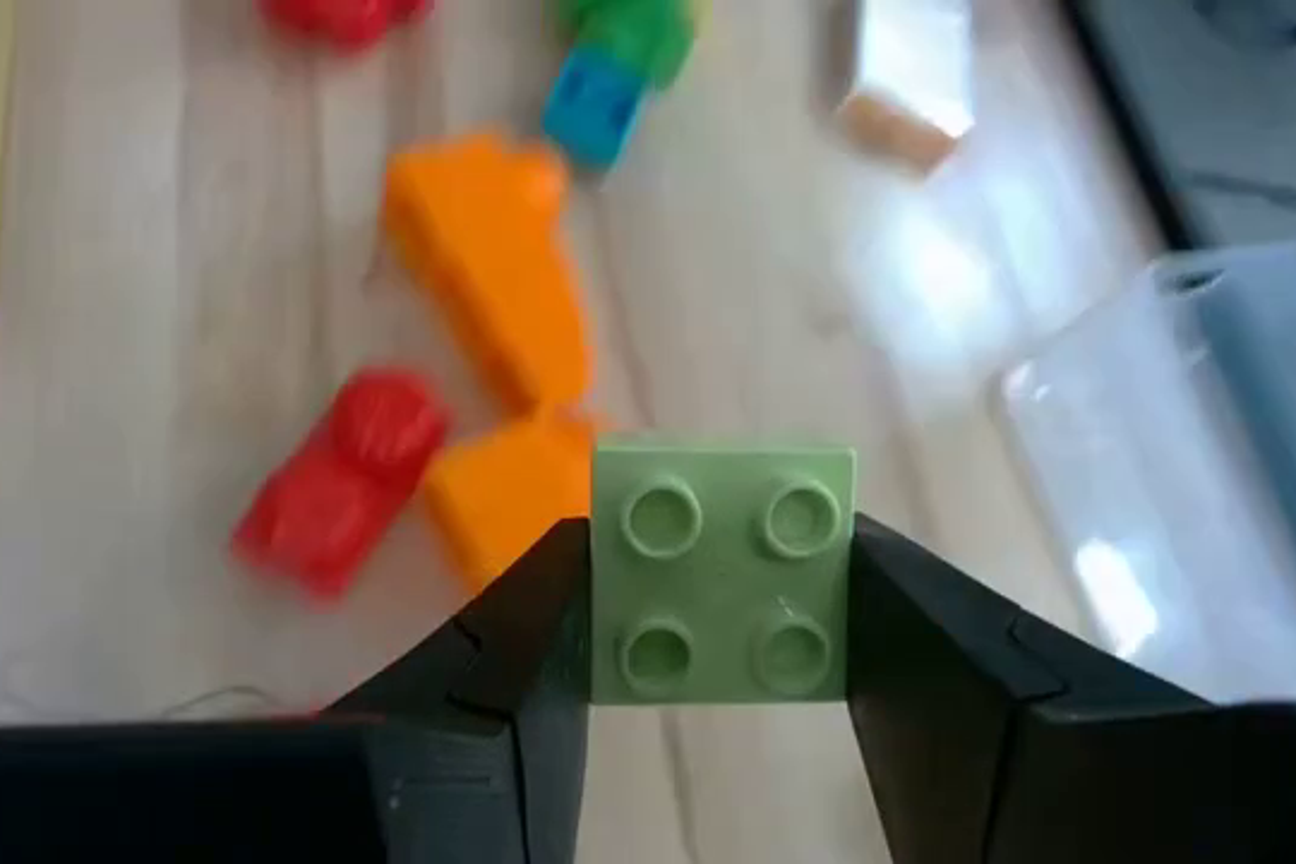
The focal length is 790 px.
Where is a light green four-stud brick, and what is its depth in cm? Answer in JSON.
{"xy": [723, 577], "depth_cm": 9.1}
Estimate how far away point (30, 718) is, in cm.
18.5
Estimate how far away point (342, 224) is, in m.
0.262
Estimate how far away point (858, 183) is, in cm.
36.9
